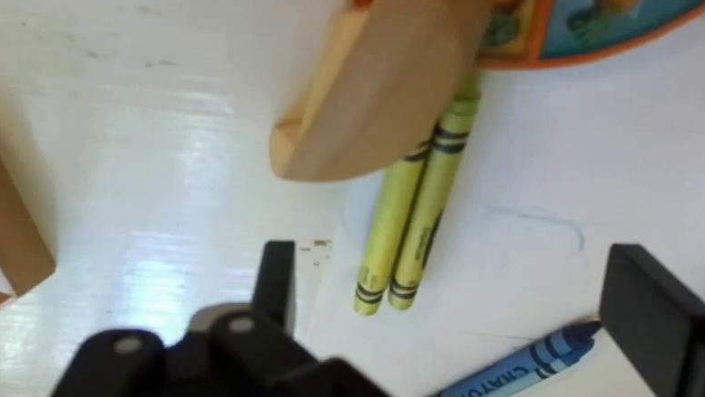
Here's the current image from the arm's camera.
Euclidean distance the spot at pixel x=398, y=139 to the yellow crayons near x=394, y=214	4.5 cm
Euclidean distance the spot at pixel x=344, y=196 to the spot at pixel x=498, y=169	4.1 cm
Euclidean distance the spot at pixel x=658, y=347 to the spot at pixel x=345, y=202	8.3 cm
